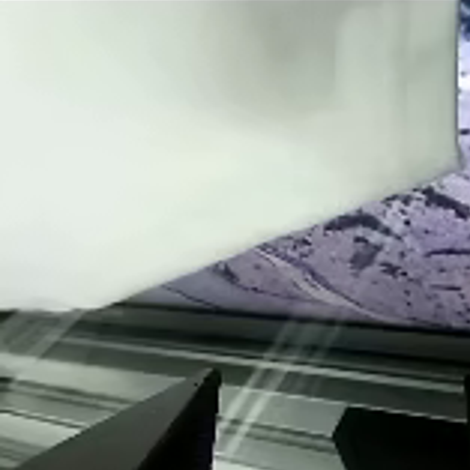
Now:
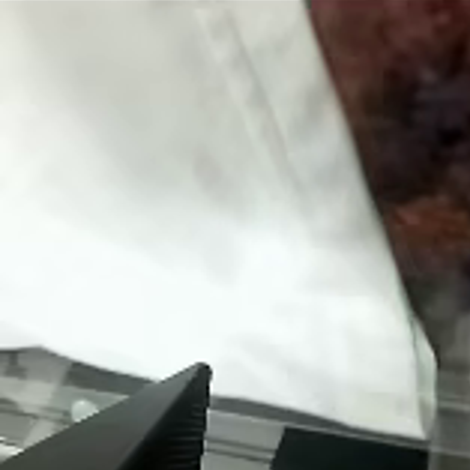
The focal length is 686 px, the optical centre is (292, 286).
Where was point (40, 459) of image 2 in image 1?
on the gripper
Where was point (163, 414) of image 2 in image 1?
on the gripper
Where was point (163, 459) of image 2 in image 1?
on the gripper
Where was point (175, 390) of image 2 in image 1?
on the gripper
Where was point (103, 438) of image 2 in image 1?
on the gripper
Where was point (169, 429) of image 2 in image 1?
on the gripper
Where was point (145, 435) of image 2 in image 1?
on the gripper
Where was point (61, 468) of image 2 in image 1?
on the gripper
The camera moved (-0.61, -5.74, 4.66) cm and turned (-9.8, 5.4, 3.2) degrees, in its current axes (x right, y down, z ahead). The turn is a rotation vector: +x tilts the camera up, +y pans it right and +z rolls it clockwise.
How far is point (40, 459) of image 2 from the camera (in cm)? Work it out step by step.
Match in image 1: it moves with the camera, so can't triangulate
Estimated depth: about 11.4 cm
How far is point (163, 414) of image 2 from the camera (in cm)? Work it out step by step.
Match in image 1: it moves with the camera, so can't triangulate
Estimated depth: about 13.8 cm
